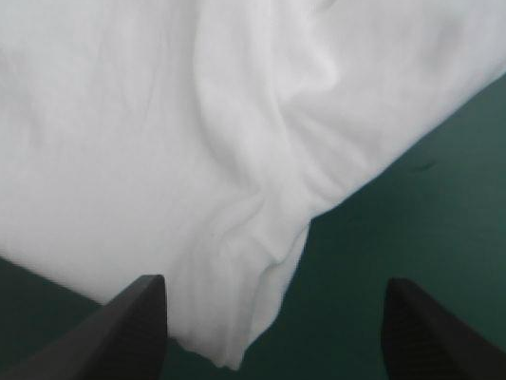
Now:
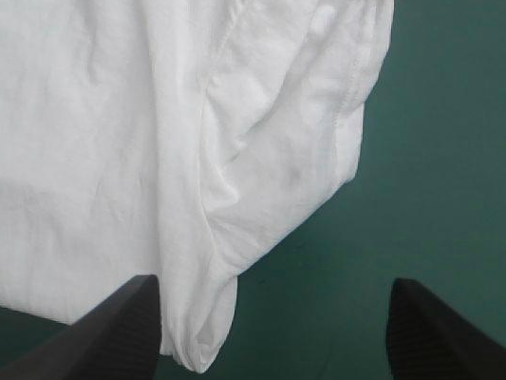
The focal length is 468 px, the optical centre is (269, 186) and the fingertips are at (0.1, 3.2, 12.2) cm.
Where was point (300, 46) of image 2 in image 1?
out of view
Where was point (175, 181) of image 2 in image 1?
[231, 36]
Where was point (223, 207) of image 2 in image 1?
[310, 92]
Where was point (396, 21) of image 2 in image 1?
out of view
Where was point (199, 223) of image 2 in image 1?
[268, 118]
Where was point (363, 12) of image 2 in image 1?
out of view
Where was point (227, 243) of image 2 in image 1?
[313, 157]
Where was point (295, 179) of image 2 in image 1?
[450, 38]
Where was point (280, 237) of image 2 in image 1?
[403, 151]
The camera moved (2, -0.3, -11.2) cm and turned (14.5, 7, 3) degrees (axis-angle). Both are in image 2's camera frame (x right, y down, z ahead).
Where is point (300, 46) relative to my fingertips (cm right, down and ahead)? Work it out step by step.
Same point in image 1: out of view, so can't triangulate
Depth ~ 27.9 cm
Right of the camera = (x - centre x) * depth / focal length = (300 - 269) * 27.9 / 468 = 1.8 cm
Down from the camera = (y - centre y) * depth / focal length = (46 - 186) * 27.9 / 468 = -8.3 cm
From the fingertips = (right, down, depth) - fingertips = (1.8, -8.3, 27.9) - (0.1, 3.2, 12.2) = (1.7, -11.5, 15.7) cm
Between the fingers? no
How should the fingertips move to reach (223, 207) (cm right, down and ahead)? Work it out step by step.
Same point in image 1: (310, 92)
Lens distortion: small
Corrected for the turn = (310, 92) rotated by (-14.5, -7, -3) degrees = (250, 211)
Disparity in x = 250 - 223 = 27 px
Pixels from centre = 250 - 269 = -19 px
Depth = (focal length * move right - pixels from centre * move ahead) / disparity = (468 * 2 - (-19) * (-11.2)) / 27 = (936 - 212.8) / 27 = 723.2 / 27 = 26.8 cm
Right of the camera = (x - centre x) * depth / focal length = (223 - 269) * 26.8 / 468 = -2.6 cm
Down from the camera = (y - centre y) * depth / focal length = (207 - 186) * 26.8 / 468 = 1.2 cm
From the fingertips = (right, down, depth) - fingertips = (-2.6, 1.2, 26.8) - (0.1, 3.2, 12.2) = (-2.7, -2.0, 14.6) cm
Between the fingers? no
